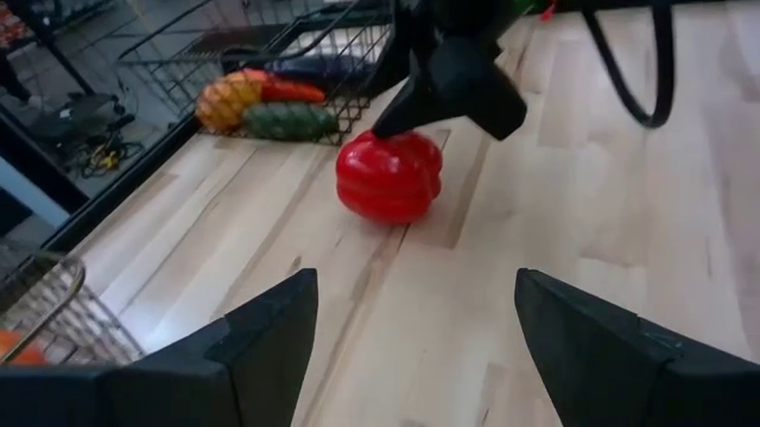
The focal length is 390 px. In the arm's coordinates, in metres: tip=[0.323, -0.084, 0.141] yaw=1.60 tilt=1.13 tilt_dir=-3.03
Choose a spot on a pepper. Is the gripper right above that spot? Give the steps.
Pepper: at (388, 177)
Going straight down, the gripper lands: below the picture
Offset right in the picture ≈ -0.023 m
Offset up in the picture ≈ 0.166 m
Picture right, in the arm's axes = (cos(yaw), sin(yaw)) = (cos(1.60), sin(1.60)) = (-0.029, 1.000)
Picture up, in the arm's axes = (-sin(yaw), cos(yaw)) = (-1.000, -0.029)
Move = offset right × picture right + offset up × picture up = -0.023 × (-0.029, 1.000) + 0.166 × (-1.000, -0.029) = (-0.165, -0.028) m
New position = tip + move = (0.323, -0.084) + (-0.165, -0.028) = (0.158, -0.112) m
Distance to move = √((-0.165)² + (-0.028)²) = 0.167 m
Lined up (within 0.02 m)? 0.167 ≥ 0.02, so no
